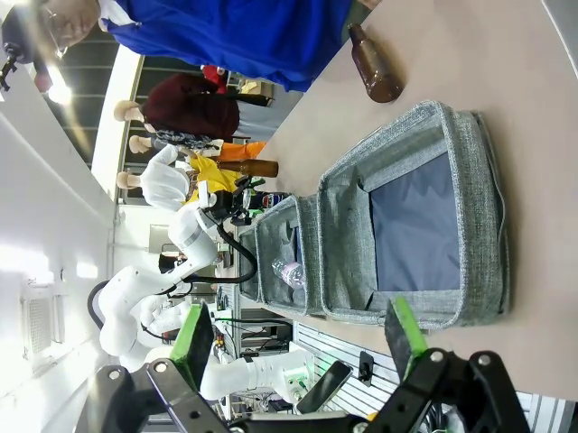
depth at pixel x=391, y=252 (centimetres): 46
farther from lens, pixel x=448, y=318 or pixel x=80, y=238: pixel x=80, y=238
distance camera to pixel x=375, y=377 (centimetres): 70
greater camera distance (pixel x=246, y=358, pixel x=268, y=238): pixel x=246, y=358
pixel x=328, y=398 depth (centimetres): 67
est. distance pixel x=246, y=358 to pixel x=391, y=252 (centimetres): 84
Euclidean pixel x=375, y=377–pixel x=80, y=238 (centimetres): 436
